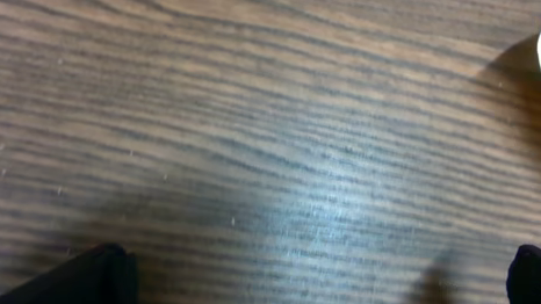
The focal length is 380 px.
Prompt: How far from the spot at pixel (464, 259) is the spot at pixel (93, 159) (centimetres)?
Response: 12 centimetres

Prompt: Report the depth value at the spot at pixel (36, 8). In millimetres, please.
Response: 122 millimetres

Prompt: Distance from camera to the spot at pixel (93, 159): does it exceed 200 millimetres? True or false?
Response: False

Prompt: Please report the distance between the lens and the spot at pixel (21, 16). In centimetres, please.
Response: 12 centimetres

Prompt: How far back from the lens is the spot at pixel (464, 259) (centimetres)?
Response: 12 centimetres

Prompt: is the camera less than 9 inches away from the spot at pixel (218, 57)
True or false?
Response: True

